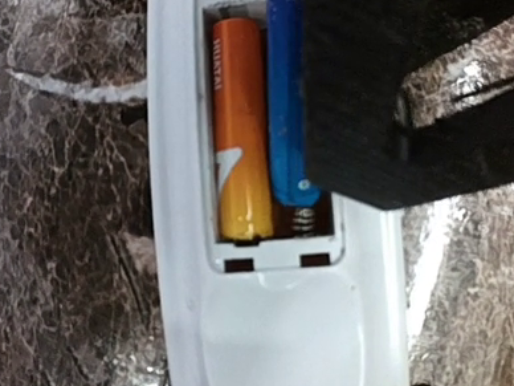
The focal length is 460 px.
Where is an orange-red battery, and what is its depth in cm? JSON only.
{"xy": [247, 216], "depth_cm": 8.2}
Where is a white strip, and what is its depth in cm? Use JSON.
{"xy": [84, 93], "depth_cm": 10.3}
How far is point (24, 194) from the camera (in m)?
0.10
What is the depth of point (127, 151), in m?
0.10
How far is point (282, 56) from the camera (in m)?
0.08
